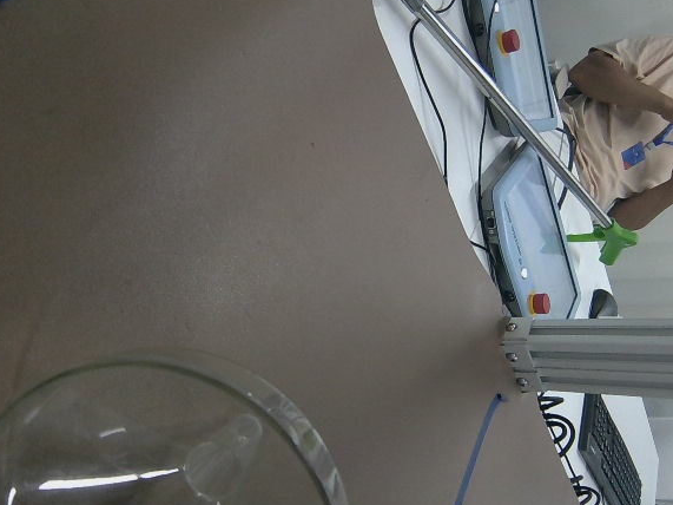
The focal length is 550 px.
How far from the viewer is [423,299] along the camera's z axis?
37.5cm

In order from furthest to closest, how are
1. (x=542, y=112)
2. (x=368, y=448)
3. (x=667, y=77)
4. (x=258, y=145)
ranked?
(x=667, y=77) > (x=542, y=112) > (x=368, y=448) > (x=258, y=145)

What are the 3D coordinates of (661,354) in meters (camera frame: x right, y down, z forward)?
(0.230, 0.072, 0.382)

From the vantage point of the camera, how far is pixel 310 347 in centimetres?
28.4

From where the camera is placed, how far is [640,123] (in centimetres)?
118.1

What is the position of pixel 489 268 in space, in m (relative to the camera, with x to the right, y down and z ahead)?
(0.183, 0.019, 0.652)

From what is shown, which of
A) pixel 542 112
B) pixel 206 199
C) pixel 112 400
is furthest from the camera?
pixel 542 112

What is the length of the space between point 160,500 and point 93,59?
0.168 m

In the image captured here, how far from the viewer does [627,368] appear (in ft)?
1.308

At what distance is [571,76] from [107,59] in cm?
122.8

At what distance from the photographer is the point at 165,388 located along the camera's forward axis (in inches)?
8.50

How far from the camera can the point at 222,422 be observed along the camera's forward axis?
0.770ft

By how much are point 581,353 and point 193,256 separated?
0.317m

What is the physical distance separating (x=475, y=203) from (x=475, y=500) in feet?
1.133

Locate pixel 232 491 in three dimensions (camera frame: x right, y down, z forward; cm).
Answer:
(-4.5, 10.3, 23.5)

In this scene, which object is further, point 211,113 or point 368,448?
point 368,448

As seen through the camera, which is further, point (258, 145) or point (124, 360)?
point (258, 145)

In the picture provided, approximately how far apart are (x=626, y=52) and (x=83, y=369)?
1.304 m

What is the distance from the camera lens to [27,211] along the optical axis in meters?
0.184

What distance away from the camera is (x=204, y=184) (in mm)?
242

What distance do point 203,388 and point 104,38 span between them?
0.471 ft

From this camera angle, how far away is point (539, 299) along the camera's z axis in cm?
66.0

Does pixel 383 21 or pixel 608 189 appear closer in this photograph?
pixel 383 21
